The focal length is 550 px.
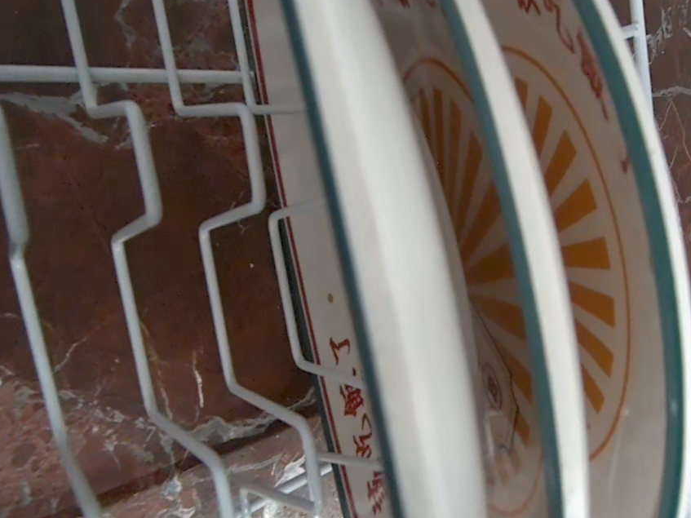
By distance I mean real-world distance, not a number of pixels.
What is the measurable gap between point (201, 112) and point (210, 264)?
0.181 feet

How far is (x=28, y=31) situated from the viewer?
203 mm

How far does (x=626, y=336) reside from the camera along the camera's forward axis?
89 mm

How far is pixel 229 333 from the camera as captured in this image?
0.23m

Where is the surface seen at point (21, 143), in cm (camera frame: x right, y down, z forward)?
(-10.0, -3.5, 20.1)

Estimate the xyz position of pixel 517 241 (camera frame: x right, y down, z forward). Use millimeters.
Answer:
(22, -2, 66)

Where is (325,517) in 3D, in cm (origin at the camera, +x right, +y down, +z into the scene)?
(-0.7, 10.9, 25.3)

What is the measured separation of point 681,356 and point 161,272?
186 millimetres

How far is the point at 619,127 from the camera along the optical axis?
84mm

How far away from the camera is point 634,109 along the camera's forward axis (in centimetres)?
8.0

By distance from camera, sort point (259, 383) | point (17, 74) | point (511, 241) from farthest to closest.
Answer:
1. point (259, 383)
2. point (17, 74)
3. point (511, 241)

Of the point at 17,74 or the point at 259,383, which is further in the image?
the point at 259,383

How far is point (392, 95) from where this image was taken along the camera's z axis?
6.1cm

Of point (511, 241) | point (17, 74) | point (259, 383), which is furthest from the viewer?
point (259, 383)

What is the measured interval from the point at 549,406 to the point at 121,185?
0.19 m

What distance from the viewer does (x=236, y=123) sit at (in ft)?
0.77

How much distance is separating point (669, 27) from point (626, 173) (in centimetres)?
44.1

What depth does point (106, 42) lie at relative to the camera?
0.21 m

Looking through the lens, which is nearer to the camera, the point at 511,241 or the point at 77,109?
the point at 511,241

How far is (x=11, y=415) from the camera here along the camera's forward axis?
200 mm

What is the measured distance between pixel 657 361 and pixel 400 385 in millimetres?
53

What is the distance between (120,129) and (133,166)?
0.01 meters
